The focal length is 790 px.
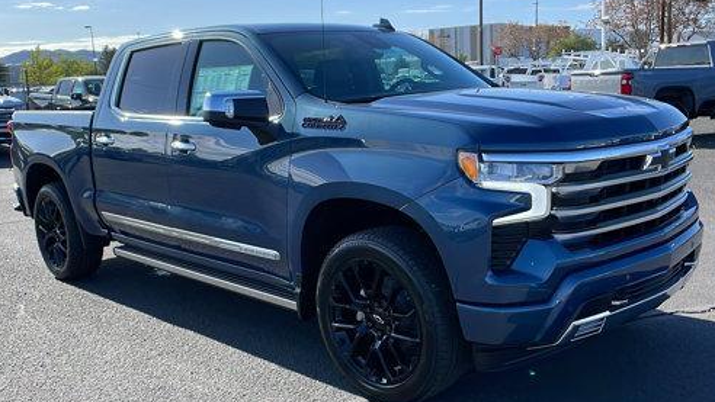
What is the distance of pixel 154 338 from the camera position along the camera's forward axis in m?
5.05

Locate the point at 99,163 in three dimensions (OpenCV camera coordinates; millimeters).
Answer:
(-1842, -270, 5626)

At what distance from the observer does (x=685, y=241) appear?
13.0 feet

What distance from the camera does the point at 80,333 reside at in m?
5.21

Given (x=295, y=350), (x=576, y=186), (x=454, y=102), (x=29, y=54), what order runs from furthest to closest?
(x=29, y=54) > (x=295, y=350) > (x=454, y=102) > (x=576, y=186)

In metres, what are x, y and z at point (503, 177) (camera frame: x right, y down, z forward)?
(0.61, -0.10, 3.32)

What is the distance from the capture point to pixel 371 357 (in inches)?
156

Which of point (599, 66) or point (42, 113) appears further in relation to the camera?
point (599, 66)

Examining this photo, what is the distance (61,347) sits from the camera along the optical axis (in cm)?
493

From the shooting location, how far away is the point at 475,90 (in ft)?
14.8

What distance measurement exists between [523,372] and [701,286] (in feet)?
6.94

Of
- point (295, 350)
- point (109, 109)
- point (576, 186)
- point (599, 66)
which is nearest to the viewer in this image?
point (576, 186)

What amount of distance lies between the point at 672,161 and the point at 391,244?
4.77ft

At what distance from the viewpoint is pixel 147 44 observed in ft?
18.2

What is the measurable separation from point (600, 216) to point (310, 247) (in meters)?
1.50

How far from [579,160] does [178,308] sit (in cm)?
337

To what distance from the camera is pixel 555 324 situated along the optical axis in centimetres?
331

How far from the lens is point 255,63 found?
4533mm

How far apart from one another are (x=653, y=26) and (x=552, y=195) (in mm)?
53027

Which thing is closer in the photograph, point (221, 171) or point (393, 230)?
point (393, 230)

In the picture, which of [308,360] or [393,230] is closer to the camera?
[393,230]

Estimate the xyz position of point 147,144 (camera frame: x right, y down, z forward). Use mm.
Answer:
(-1352, -365, 5078)

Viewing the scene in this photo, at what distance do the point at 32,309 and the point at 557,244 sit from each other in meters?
4.09
